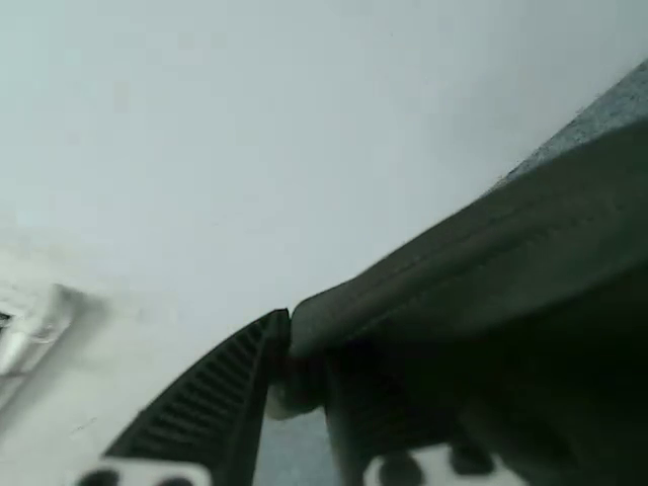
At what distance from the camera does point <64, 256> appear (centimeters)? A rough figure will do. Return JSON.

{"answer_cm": 44}

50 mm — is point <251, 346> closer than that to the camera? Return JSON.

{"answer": false}

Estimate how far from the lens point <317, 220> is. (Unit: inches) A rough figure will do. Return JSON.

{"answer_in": 19}

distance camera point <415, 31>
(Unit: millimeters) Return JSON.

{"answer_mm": 377}

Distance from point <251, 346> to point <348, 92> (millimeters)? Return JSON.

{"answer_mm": 329}

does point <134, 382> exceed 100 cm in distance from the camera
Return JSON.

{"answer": false}

